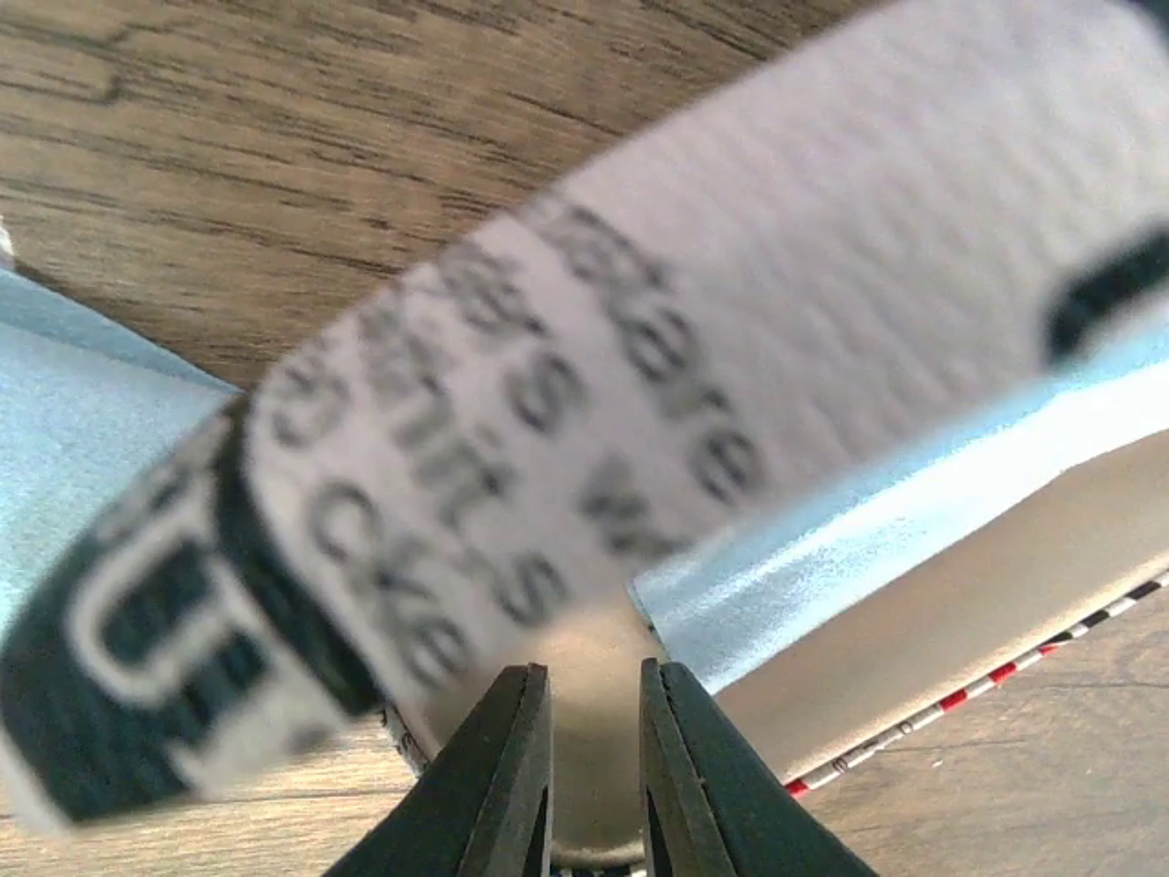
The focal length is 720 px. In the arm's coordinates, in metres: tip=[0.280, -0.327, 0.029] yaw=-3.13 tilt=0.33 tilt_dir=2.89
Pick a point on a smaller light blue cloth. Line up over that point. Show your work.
Smaller light blue cloth: at (95, 401)
Going straight down, the gripper lands at: (596, 705)
Offset right in the image ≈ -0.049 m
Offset up in the image ≈ 0.045 m
Image right, in the arm's axes = (cos(yaw), sin(yaw)) = (cos(-3.13), sin(-3.13)) = (-1.000, -0.012)
Image up, in the arm's axes = (-sin(yaw), cos(yaw)) = (0.012, -1.000)
Move = offset right × image right + offset up × image up = -0.049 × (-1.000, -0.012) + 0.045 × (0.012, -1.000) = (0.050, -0.044) m
Target = tip + move = (0.280, -0.327) + (0.050, -0.044) = (0.330, -0.371) m
Length of the move = √(0.050² + (-0.044)²) = 0.067 m
Already lined up (within 0.02 m)? 0.067 ≥ 0.02, so no
